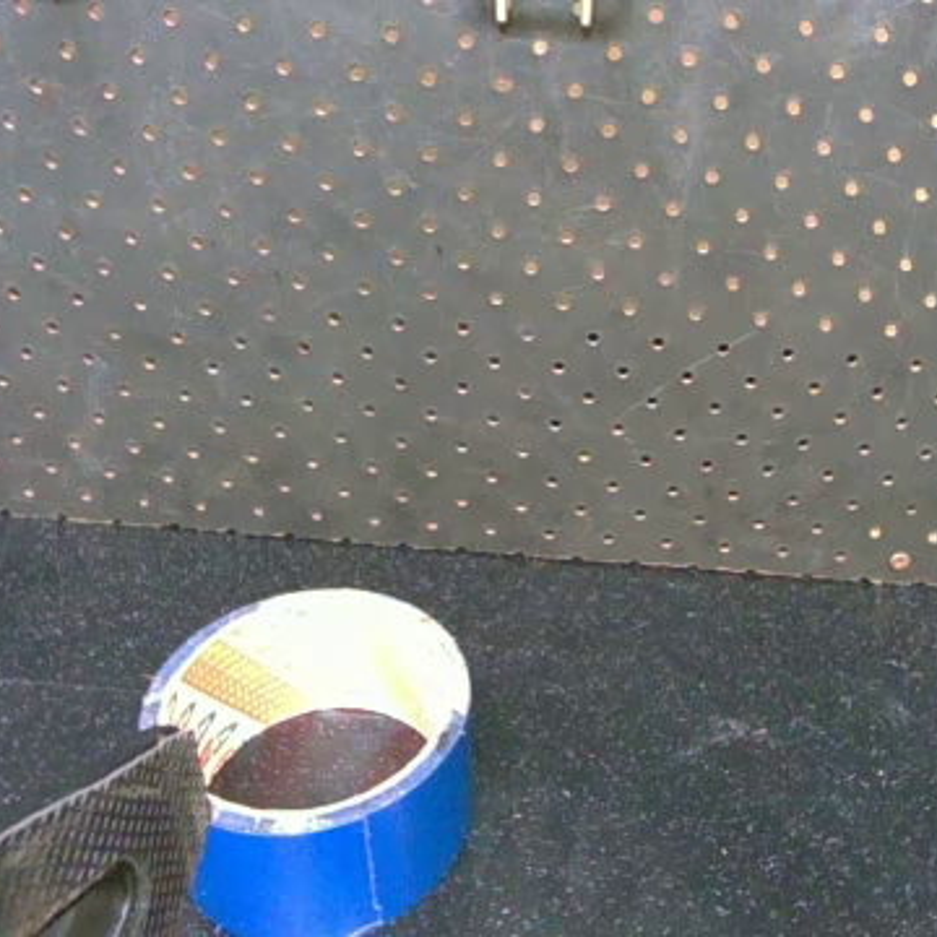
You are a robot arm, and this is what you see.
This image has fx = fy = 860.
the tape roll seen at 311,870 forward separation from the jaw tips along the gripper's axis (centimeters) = 6.5
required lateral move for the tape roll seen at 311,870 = left
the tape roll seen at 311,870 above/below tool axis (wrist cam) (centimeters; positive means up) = -11.2
